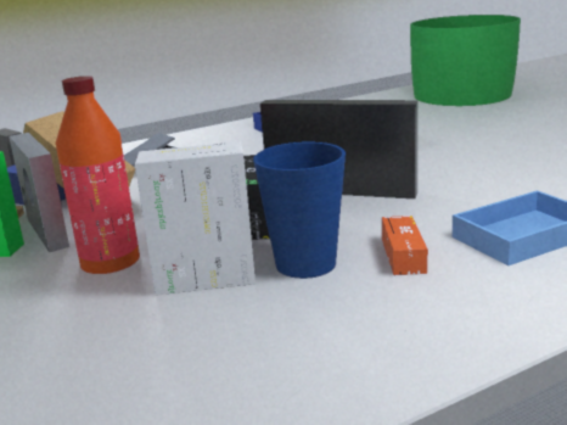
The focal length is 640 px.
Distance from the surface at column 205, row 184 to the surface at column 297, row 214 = 3.5 inches
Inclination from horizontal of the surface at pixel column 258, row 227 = 90 degrees
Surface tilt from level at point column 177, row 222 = 90 degrees
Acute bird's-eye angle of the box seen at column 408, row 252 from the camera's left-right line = 90 degrees
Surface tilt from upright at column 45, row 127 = 59 degrees
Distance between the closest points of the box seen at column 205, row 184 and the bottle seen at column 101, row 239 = 1.7 inches
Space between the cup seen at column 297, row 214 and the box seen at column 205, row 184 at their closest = 0.4 inches
